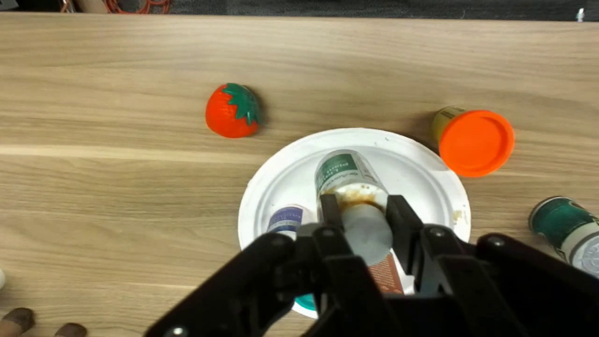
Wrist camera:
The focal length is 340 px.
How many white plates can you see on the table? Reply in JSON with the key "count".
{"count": 1}
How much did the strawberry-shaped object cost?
I can't tell its price from the photo.
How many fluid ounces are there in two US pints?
32 US fluid ounces
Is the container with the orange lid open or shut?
It is shut, with its lid on.
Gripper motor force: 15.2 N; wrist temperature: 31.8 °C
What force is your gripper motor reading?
15.2 N
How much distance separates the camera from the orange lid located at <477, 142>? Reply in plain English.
The orange lid located at <477, 142> sits about 0.256 m away.
